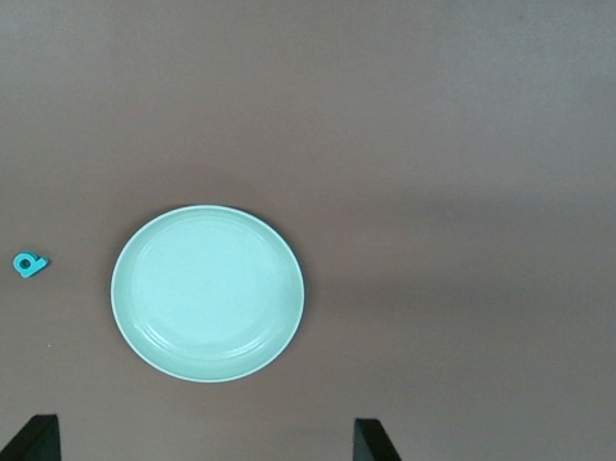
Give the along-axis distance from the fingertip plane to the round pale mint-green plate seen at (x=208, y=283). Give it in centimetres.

approx. 36.8cm

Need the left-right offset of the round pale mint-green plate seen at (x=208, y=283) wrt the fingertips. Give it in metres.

left: 0.024m

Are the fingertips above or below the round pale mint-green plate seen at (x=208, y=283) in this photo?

below

